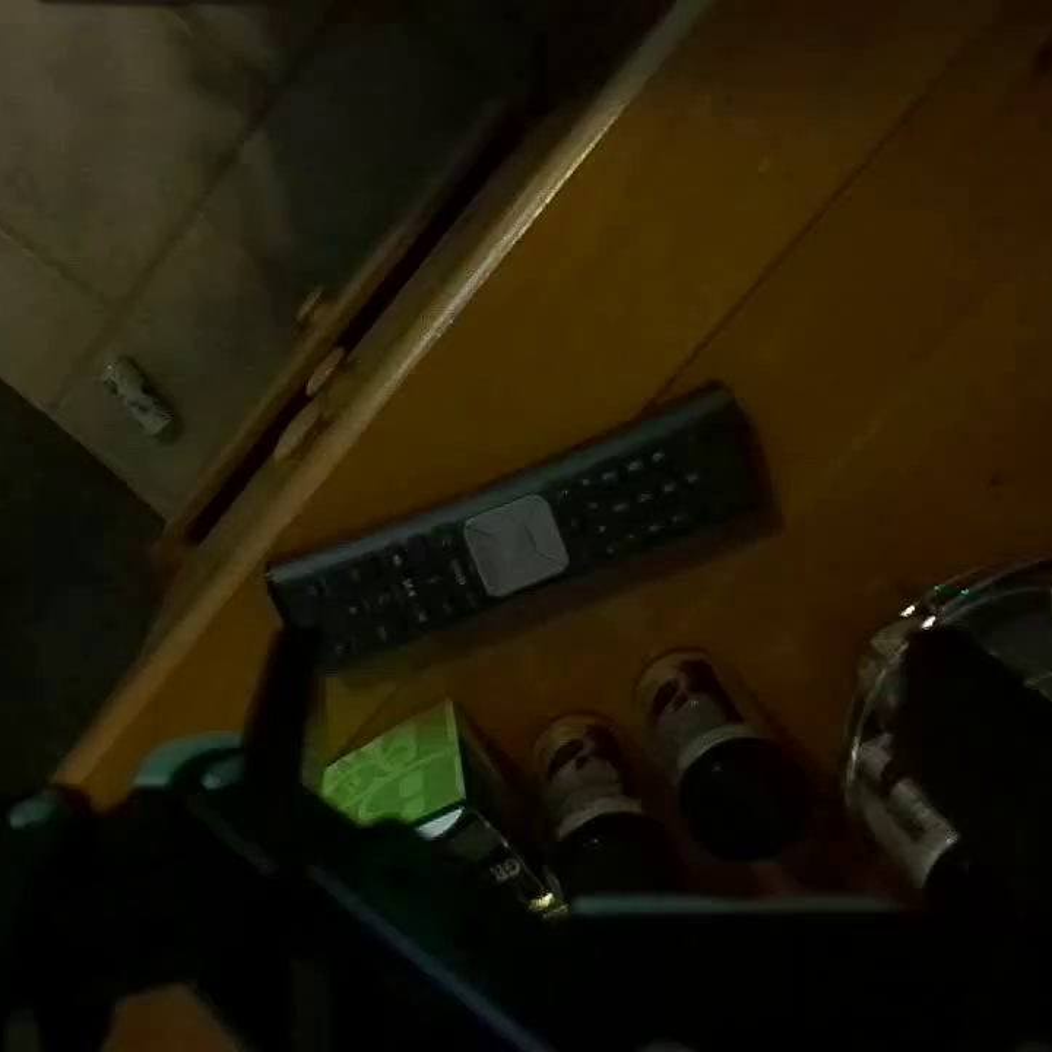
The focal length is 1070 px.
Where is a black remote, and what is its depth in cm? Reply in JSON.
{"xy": [512, 539], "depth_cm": 40.6}
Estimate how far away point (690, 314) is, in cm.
40.7
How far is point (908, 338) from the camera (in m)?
0.411
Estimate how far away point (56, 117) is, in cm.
120.2
